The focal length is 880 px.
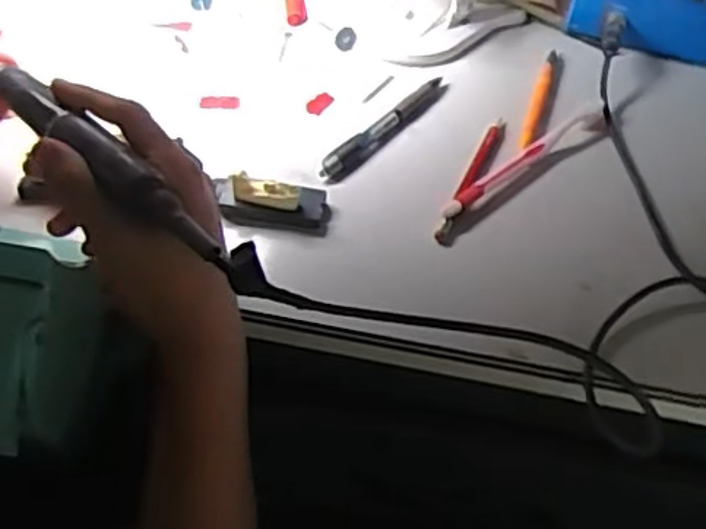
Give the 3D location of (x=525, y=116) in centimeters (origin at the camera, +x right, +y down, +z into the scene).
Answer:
(12.4, -10.7, 62.2)

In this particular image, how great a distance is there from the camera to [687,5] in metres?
0.651

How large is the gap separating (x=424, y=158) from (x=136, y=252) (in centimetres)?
21.9

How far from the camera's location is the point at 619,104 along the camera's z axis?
2.075 ft

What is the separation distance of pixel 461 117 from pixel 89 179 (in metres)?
0.280

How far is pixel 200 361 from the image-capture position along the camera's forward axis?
456mm

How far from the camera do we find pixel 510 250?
543mm

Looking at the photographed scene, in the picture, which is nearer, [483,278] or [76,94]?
[76,94]

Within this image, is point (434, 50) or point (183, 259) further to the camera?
point (434, 50)

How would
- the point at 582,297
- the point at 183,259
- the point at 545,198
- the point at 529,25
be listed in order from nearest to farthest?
the point at 183,259 < the point at 582,297 < the point at 545,198 < the point at 529,25

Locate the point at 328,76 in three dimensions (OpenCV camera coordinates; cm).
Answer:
(-1.9, -14.3, 66.0)

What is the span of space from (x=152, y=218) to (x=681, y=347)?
0.301 m

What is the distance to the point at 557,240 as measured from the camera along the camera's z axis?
550mm

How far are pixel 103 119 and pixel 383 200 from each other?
0.596ft

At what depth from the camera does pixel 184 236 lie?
0.439m

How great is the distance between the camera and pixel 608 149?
1.999 feet

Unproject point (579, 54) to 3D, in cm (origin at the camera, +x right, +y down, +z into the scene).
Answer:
(18.3, -16.9, 68.9)

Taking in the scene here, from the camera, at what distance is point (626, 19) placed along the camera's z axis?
669mm

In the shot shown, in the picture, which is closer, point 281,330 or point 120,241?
point 120,241

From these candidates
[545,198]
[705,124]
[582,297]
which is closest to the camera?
[582,297]

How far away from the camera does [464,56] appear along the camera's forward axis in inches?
26.43

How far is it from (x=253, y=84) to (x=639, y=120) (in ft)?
0.946

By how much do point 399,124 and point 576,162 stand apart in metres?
0.127
